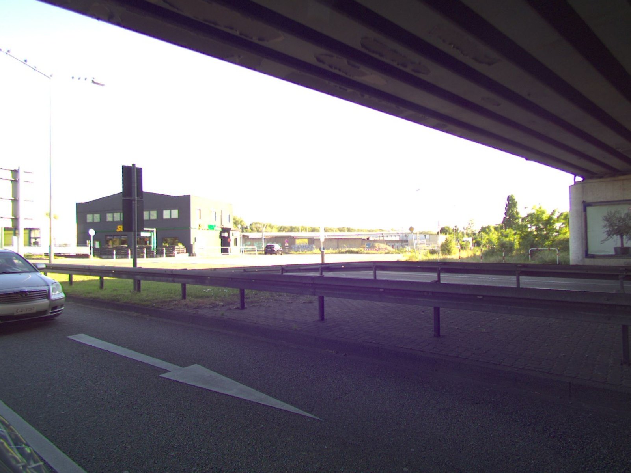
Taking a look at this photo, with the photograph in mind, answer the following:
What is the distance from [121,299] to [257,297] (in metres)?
3.18

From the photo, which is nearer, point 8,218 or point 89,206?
point 8,218

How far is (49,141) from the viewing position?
19.2m

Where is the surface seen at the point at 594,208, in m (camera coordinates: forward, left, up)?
(20.83, -14.73, 1.43)

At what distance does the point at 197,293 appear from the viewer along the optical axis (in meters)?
10.4

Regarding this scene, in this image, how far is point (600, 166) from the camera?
18955 millimetres

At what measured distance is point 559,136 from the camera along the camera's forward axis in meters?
13.7

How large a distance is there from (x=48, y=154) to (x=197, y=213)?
3036cm

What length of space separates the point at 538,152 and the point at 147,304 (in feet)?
55.0

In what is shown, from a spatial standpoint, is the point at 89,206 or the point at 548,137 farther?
the point at 89,206

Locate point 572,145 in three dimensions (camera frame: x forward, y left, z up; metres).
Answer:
(14.88, -9.72, 3.36)

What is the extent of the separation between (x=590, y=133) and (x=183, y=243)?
1694 inches

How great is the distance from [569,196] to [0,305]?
81.9 feet

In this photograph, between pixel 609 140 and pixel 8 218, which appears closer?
pixel 609 140

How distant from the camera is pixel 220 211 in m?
54.9

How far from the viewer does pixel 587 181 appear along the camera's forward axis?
21224 millimetres

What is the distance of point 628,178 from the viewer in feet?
65.4

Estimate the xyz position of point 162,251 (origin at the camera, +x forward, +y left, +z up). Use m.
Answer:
(48.87, 19.05, -1.78)

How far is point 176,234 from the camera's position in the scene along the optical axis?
48286mm

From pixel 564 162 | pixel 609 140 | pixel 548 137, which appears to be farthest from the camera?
pixel 564 162

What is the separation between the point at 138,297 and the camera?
9.61 metres

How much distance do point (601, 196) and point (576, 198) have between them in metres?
1.11

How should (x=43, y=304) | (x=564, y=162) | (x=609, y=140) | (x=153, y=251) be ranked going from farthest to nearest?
(x=153, y=251) > (x=564, y=162) > (x=609, y=140) > (x=43, y=304)
